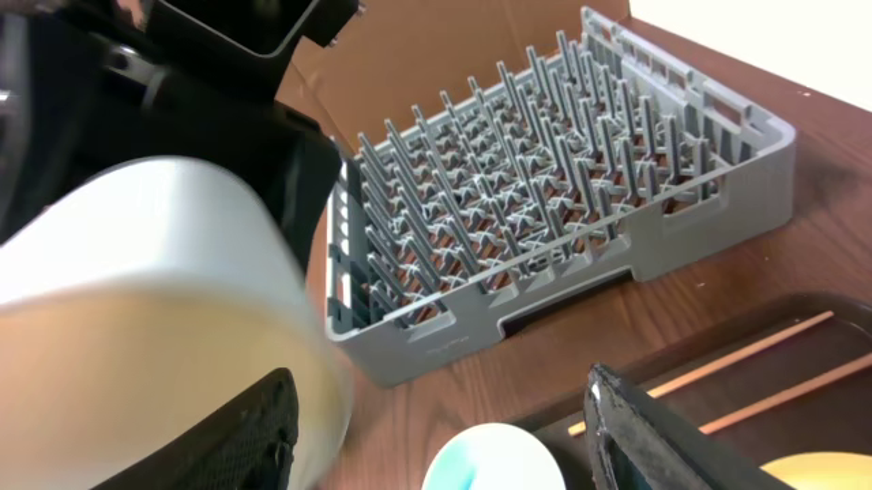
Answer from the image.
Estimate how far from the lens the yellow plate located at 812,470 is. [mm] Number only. 301
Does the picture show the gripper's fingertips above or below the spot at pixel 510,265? below
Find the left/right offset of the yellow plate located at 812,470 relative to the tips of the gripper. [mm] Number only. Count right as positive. +261
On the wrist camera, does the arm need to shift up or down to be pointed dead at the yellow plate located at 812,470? down
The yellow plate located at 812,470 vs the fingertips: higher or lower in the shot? lower
